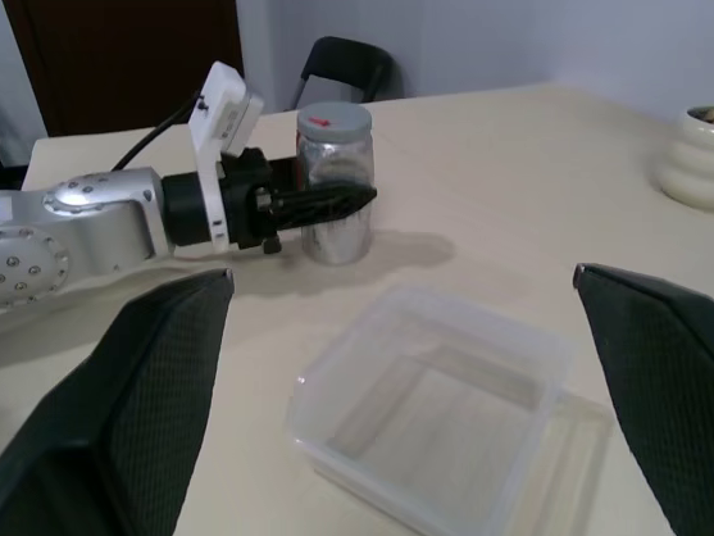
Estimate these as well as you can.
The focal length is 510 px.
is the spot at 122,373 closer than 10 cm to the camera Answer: yes
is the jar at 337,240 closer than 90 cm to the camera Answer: yes
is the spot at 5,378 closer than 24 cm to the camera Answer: no
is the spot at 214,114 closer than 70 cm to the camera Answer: yes
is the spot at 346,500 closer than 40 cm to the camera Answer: yes
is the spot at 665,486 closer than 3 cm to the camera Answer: no
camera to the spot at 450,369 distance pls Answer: about 31 cm
